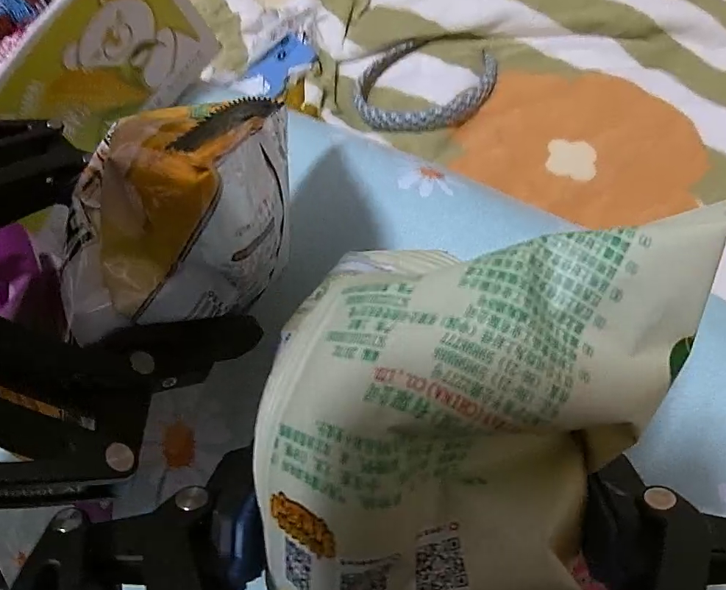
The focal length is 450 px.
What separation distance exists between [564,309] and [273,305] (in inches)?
5.08

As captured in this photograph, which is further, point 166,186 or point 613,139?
point 613,139

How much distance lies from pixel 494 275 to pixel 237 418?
13.1cm

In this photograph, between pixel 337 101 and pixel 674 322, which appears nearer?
pixel 674 322

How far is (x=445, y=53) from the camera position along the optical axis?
0.416 meters

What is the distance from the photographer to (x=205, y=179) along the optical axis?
8.4cm

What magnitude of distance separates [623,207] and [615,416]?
29.3 cm

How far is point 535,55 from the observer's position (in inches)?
14.68

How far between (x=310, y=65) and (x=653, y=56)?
1.204 ft

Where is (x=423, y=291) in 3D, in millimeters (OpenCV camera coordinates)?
(10, -1, 72)

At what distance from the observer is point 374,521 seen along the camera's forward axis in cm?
6.6

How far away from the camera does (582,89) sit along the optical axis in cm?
34.2

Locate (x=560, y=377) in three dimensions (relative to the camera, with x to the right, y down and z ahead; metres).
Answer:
(0.029, 0.012, 0.061)

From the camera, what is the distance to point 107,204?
0.306 ft

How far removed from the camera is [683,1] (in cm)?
32.0

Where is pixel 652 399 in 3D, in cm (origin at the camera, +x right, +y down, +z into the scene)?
(4.8, 1.8, 6.3)

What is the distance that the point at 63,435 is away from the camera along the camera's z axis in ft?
0.264

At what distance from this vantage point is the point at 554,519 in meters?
0.071

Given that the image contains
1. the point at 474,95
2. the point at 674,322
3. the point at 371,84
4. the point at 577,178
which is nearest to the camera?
the point at 674,322

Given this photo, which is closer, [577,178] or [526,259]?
[526,259]

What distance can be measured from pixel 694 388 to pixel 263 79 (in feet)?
1.662

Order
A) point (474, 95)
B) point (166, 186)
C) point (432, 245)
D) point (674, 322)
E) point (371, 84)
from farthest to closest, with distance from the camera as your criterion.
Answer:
1. point (371, 84)
2. point (474, 95)
3. point (432, 245)
4. point (166, 186)
5. point (674, 322)
